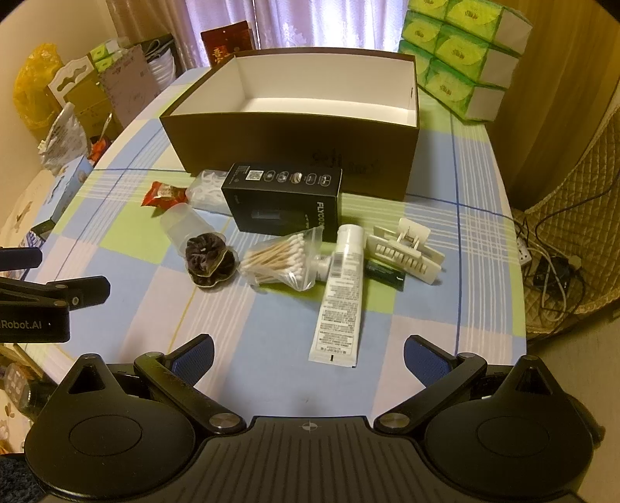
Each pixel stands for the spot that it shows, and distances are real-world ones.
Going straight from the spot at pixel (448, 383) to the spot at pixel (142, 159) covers 59.4 cm.
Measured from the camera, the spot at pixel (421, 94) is 50.0 cm away.
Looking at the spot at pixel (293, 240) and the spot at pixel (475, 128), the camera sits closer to the spot at pixel (293, 240).
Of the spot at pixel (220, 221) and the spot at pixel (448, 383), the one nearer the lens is the spot at pixel (448, 383).
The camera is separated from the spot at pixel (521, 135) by 60.8 cm.
